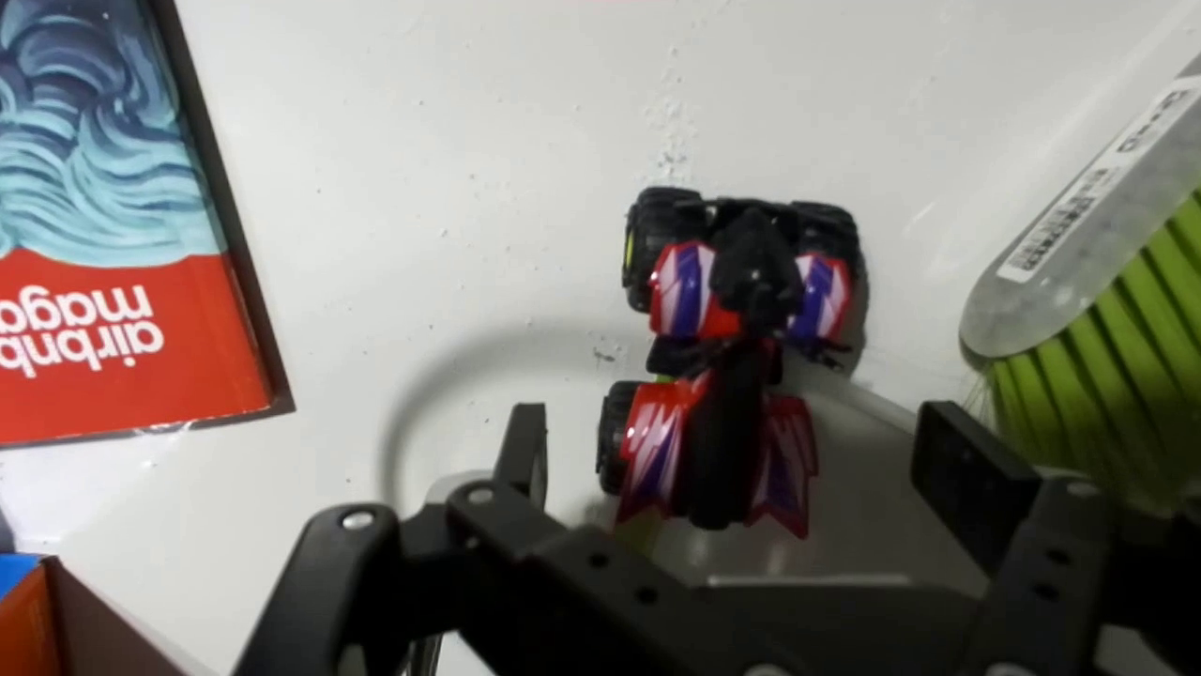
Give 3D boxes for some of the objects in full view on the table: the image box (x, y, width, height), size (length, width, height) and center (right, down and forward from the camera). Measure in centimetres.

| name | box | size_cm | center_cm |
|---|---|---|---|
| red toy atv | [596, 188, 265, 350] | [7.3, 5.0, 4.5] | [2.7, 0.2, 16.7] |

